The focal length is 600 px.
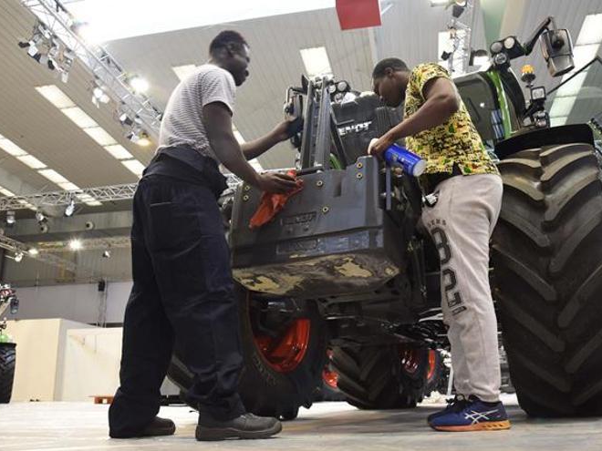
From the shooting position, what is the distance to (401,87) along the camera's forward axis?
2.45 metres

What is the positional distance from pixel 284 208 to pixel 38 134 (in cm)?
1388

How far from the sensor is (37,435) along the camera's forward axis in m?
2.40

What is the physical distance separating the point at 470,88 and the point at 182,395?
2021 mm

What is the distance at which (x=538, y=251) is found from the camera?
210 cm

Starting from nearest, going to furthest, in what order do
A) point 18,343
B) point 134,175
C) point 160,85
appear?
point 160,85
point 18,343
point 134,175

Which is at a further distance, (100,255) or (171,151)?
(100,255)

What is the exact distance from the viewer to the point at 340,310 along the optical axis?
2559 mm

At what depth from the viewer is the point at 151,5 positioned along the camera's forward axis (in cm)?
938

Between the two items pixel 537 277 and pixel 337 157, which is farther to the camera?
pixel 337 157

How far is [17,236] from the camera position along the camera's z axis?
22.6 meters

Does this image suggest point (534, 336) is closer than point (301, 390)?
Yes

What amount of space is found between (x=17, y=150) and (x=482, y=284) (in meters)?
15.6

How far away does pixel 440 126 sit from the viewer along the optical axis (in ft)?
7.56

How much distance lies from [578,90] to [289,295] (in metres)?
2.85

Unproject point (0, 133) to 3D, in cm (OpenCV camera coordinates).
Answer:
(-706, -216, 1440)

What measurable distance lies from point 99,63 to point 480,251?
973cm

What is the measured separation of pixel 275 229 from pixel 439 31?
8.99 meters

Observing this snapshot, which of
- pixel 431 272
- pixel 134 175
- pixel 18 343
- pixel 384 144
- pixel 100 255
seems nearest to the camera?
pixel 384 144

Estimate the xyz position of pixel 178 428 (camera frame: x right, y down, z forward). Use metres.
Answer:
(-0.52, 0.87, 2.60)

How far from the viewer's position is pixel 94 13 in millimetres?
9693

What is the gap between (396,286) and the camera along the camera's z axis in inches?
87.8

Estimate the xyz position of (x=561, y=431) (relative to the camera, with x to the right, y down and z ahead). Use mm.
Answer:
(766, 606, 1755)
